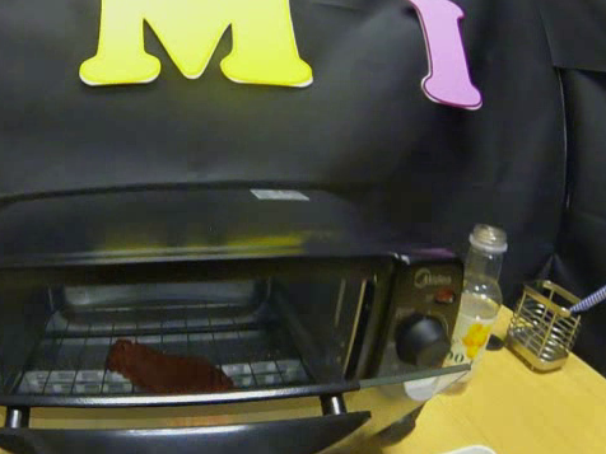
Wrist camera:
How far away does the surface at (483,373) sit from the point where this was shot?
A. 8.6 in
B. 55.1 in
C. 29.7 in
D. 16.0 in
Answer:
D
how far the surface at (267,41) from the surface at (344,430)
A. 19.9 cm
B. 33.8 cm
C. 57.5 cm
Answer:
C
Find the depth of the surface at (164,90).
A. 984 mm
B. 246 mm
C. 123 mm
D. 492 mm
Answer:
D
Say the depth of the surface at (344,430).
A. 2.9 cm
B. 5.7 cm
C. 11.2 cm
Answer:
C
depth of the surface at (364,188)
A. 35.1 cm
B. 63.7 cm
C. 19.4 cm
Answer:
B
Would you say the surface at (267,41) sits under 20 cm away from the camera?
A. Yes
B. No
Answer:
B
